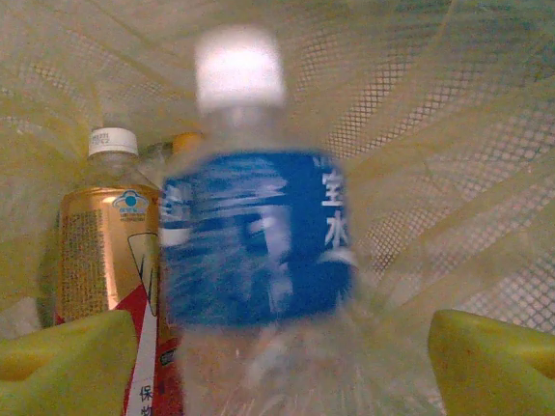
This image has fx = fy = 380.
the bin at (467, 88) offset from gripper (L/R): 0.066 metres to the right
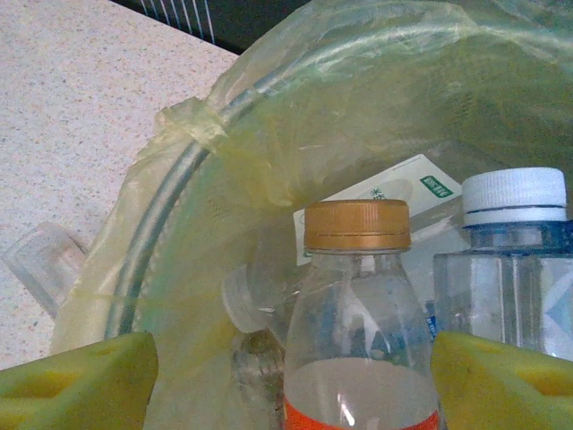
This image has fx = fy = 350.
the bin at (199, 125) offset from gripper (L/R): 0.033 metres to the left
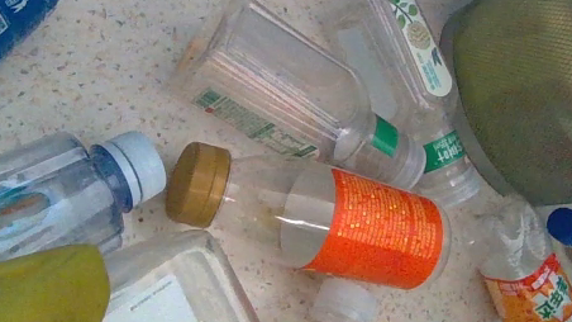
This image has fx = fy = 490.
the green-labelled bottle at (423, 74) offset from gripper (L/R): 0.050 metres to the right
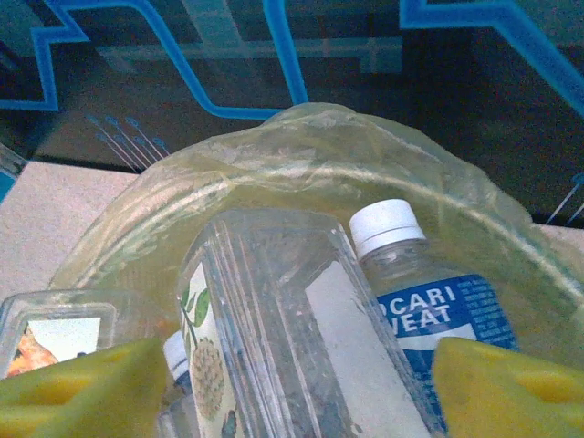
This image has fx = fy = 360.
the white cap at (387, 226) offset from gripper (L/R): 0.038 metres to the right
